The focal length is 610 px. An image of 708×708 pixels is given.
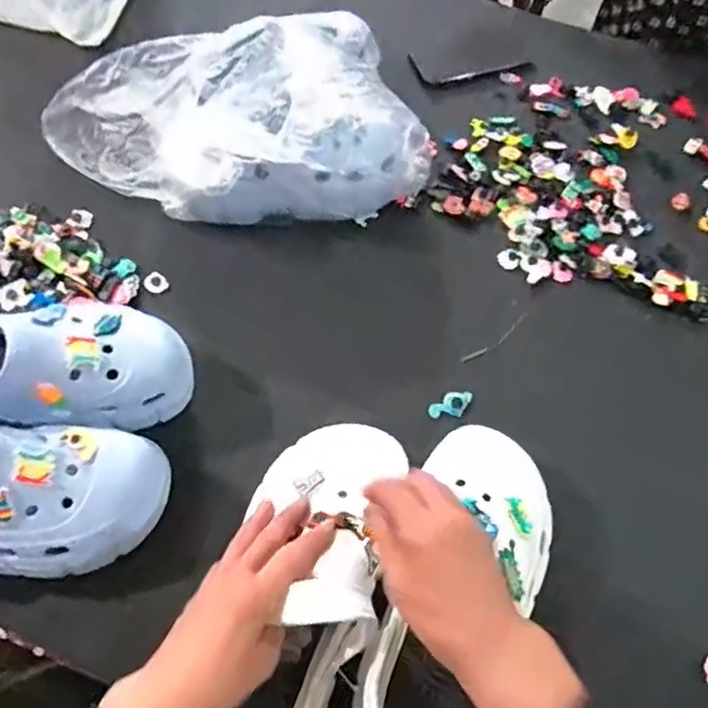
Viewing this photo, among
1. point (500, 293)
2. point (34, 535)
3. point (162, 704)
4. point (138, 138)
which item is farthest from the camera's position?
point (138, 138)

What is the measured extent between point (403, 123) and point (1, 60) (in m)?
0.602

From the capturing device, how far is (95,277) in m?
0.645

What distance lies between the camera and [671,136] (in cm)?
78.9

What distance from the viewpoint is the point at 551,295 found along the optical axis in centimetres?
67.9

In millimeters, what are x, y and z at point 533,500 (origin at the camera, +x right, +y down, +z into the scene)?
(144, 118, 493)

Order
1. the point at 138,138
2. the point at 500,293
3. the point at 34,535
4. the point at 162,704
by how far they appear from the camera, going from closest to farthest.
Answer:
the point at 162,704 < the point at 34,535 < the point at 500,293 < the point at 138,138

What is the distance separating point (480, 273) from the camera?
0.679 metres

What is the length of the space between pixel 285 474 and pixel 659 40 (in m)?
0.821

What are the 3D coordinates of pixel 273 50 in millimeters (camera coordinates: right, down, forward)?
(-88, -334, 678)

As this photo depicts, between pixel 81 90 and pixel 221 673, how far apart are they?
67.5cm

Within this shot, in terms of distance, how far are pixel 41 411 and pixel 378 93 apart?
44.8 cm

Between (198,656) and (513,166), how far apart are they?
632mm

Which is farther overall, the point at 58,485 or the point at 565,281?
the point at 565,281

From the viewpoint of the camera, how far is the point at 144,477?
50.3 centimetres

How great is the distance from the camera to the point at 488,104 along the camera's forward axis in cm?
80.4

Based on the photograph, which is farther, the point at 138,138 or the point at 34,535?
the point at 138,138

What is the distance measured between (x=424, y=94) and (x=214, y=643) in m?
0.695

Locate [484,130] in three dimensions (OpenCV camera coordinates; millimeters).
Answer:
(165, -284, 780)

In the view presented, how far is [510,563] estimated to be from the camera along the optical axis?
0.451 meters

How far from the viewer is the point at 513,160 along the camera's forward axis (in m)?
0.756

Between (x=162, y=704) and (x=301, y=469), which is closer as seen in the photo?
(x=162, y=704)

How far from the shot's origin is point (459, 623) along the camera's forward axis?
0.339 metres
